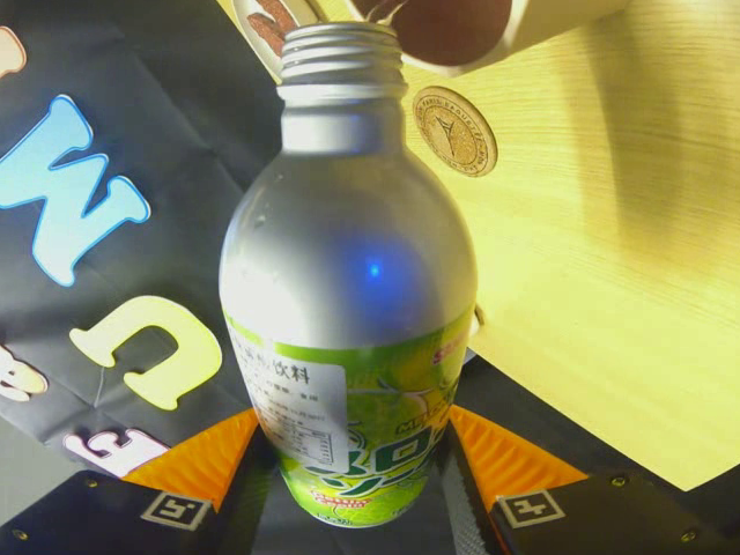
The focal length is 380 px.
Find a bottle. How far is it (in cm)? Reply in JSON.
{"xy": [349, 258], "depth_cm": 7.2}
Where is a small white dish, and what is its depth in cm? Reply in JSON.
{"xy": [246, 6], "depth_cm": 35.5}
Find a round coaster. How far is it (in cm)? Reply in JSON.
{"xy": [452, 121], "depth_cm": 30.6}
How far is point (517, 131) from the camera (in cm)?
25.5
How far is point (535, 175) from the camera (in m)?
0.28
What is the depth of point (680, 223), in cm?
17.6
